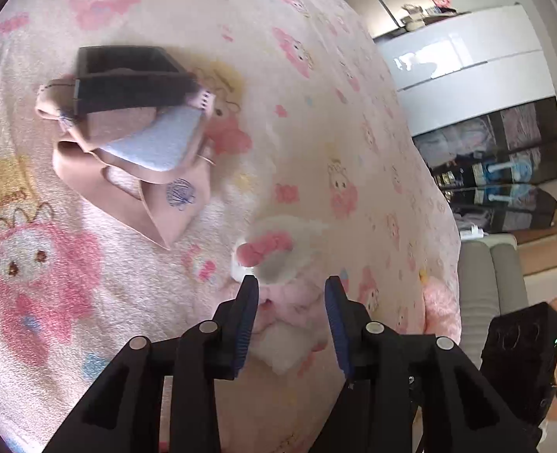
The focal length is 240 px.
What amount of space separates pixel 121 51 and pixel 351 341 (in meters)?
0.20

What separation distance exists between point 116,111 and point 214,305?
0.13 m

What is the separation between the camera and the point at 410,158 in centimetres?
80.8

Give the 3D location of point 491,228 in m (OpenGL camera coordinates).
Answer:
(2.084, -0.037, -1.651)

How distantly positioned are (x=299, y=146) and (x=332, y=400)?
0.963 ft

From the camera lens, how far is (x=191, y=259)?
0.467 ft

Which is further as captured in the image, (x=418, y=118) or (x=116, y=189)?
(x=418, y=118)

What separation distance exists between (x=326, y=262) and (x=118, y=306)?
20.3cm

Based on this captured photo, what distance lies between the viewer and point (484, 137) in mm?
1277

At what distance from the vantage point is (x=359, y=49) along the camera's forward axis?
60.1 centimetres

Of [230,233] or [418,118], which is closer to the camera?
[230,233]

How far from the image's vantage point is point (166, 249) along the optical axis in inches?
5.15

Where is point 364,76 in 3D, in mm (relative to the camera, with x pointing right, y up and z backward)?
(244, 430, -555)

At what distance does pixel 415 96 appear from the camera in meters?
1.38

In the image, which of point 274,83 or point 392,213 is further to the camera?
point 392,213

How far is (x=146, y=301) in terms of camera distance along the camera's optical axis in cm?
11.5

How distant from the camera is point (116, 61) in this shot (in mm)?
96

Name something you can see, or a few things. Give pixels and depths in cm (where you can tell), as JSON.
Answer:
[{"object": "folded pink cloth", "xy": [143, 170], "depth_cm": 10.1}, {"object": "black open container", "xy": [127, 77], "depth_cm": 8.2}, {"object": "white cabinet", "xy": [466, 72], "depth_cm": 103.3}, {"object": "pink patterned blanket", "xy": [39, 263]}]
